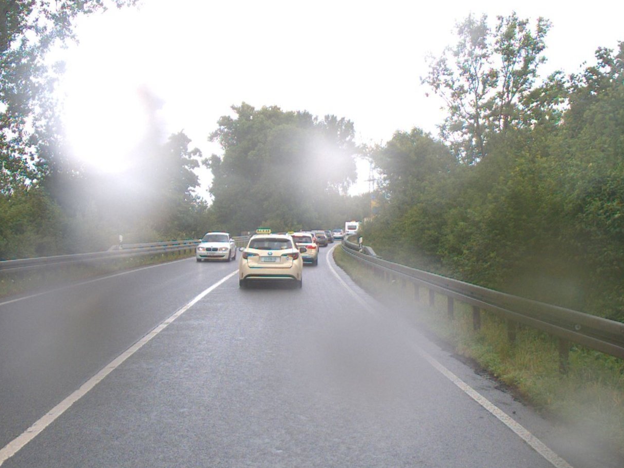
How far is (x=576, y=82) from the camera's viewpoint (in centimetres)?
2411

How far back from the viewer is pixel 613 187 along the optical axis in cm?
1093

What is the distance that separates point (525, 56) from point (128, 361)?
90.6ft

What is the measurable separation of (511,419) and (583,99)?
16799 millimetres

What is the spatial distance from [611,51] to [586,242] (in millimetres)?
11369

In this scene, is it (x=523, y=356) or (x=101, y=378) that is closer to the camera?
(x=101, y=378)

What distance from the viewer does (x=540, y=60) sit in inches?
1435

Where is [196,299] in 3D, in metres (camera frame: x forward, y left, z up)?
(18.73, 2.64, -1.41)

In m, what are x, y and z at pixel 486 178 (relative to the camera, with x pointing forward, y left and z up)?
(23.66, -4.96, 1.50)

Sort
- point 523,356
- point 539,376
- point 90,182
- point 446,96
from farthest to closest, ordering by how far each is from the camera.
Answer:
point 90,182
point 446,96
point 523,356
point 539,376

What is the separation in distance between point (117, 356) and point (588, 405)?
5724 millimetres

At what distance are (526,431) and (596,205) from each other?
5021 millimetres

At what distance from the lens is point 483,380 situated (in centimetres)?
892

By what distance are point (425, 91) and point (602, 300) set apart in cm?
2942

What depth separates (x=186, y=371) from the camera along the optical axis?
8.98 m

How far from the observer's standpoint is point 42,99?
4341cm

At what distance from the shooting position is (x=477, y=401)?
7.72 metres

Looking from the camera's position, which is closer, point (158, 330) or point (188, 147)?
point (158, 330)

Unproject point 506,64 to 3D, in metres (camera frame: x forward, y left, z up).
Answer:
(35.06, -8.19, 6.83)

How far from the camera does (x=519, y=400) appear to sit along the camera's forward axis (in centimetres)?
776

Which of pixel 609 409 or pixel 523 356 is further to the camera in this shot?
pixel 523 356

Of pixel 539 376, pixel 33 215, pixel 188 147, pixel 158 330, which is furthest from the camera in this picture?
pixel 188 147

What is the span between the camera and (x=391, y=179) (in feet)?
182
